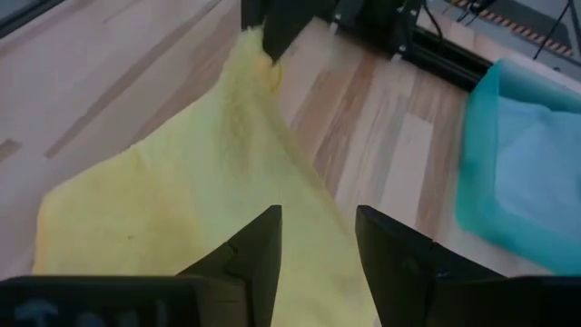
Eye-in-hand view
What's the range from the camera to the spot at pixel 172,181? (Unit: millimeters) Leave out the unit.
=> 285
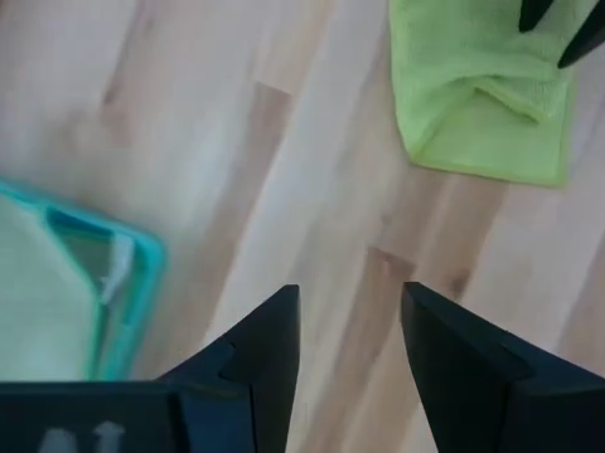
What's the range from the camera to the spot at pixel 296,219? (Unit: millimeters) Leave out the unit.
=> 308
